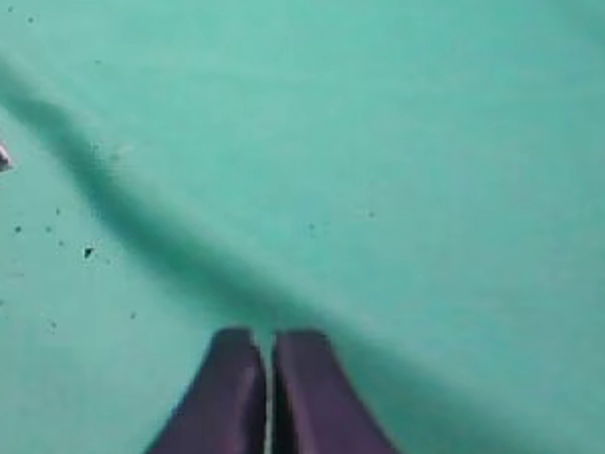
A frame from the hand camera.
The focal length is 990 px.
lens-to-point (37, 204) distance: 31.2 cm
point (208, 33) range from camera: 39.4 cm
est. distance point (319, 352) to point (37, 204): 21.9 cm
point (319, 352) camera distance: 11.1 cm
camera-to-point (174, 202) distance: 31.8 cm
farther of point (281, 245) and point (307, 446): point (281, 245)
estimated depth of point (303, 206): 32.4 cm
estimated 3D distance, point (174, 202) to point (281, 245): 3.8 cm
